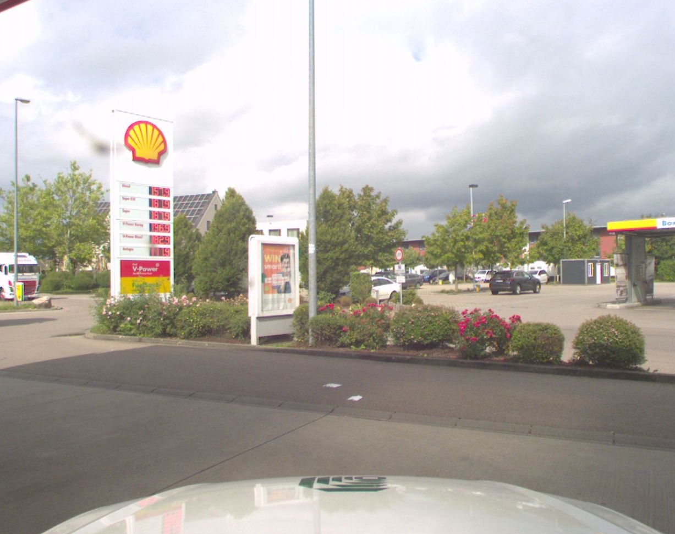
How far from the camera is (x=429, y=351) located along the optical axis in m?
10.2

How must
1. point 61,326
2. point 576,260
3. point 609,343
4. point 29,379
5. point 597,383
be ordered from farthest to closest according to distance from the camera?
point 576,260 → point 61,326 → point 29,379 → point 609,343 → point 597,383

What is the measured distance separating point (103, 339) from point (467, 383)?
37.1ft

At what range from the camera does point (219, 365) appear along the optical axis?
9.89m

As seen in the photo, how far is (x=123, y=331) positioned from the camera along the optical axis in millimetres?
15350

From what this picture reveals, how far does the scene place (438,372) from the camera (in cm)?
859

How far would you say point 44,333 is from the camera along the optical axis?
57.6ft

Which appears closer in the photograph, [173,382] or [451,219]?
[173,382]

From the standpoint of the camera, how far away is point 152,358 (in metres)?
11.0

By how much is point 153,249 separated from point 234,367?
976 cm

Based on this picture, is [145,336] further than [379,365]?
Yes

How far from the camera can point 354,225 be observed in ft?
96.9

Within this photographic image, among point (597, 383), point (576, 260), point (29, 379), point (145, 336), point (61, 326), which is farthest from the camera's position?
point (576, 260)

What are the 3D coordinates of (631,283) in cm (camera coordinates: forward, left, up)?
(2413, -1330, -73)

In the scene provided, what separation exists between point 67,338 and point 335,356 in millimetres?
9641

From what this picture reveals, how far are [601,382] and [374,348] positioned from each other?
14.4 ft

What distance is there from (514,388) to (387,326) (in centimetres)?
430

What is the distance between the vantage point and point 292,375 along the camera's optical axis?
28.2 ft

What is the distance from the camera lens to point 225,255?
32301 millimetres

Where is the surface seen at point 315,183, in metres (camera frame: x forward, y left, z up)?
(12.32, 0.51, 1.91)

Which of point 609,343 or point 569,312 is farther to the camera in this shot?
point 569,312

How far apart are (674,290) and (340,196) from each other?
23.7m

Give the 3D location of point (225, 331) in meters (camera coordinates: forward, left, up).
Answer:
(13.96, 2.94, -1.67)
